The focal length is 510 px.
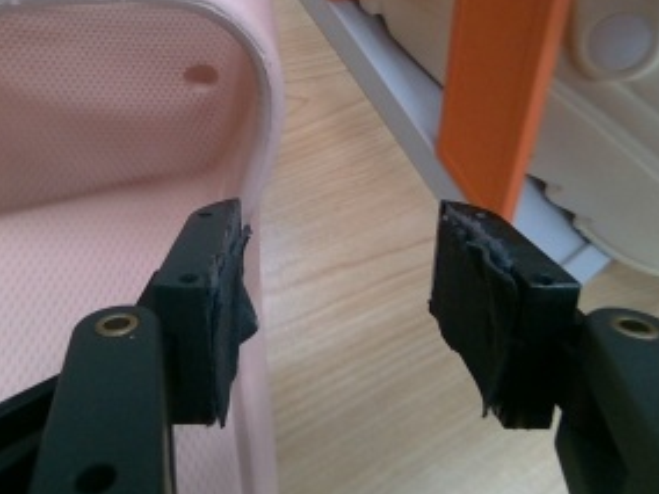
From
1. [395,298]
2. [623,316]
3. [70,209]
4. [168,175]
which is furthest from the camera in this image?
[395,298]

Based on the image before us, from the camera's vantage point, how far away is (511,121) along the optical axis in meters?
0.15

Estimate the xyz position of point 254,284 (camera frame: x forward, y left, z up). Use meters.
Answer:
(0.155, 0.024, -0.011)

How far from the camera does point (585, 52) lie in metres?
0.15

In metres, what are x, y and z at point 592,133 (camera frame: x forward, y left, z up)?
(0.168, -0.085, 0.037)

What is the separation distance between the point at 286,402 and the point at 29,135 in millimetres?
102

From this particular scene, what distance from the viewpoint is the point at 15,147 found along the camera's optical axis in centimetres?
12.0

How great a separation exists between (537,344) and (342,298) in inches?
3.56

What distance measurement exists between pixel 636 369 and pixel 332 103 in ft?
0.48

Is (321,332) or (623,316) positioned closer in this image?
(623,316)

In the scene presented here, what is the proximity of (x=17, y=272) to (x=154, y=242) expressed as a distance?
0.121 ft

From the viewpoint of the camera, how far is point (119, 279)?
134 mm

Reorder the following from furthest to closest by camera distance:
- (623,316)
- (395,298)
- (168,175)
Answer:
1. (395,298)
2. (168,175)
3. (623,316)

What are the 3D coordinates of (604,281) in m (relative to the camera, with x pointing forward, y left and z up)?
(0.209, -0.109, -0.014)

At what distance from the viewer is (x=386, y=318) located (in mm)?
169

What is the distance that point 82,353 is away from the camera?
0.06m

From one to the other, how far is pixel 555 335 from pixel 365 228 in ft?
0.34

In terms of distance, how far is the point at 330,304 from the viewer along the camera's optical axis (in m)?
0.16

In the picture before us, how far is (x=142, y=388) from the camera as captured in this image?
2.21 inches

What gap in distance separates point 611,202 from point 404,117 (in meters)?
0.08

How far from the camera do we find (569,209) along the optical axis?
0.630 ft

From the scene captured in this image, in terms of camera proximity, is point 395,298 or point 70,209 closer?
point 70,209

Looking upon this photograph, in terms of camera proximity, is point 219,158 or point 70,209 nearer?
point 70,209
